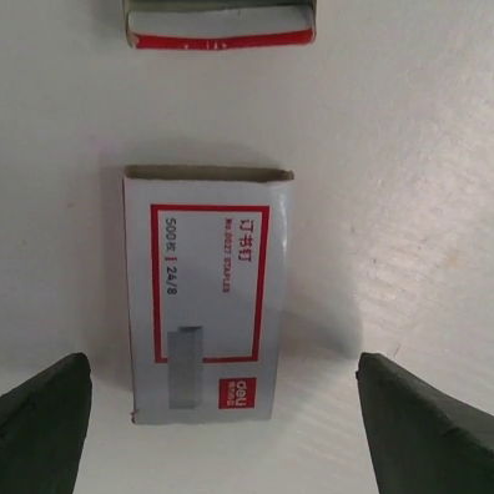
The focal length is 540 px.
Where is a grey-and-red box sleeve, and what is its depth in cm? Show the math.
Position in the image: (207, 301)
Opposite edges: (207, 166), (207, 422)
Size in the image = 422 − 166 = 256 px
Physical size ≈ 6.8 cm
Distance from the camera = focal length × physical size ÷ size in the image = 540 × 6.8 ÷ 256 = 14.3 cm
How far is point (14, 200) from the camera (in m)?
0.130
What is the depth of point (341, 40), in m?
0.117
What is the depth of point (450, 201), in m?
0.135
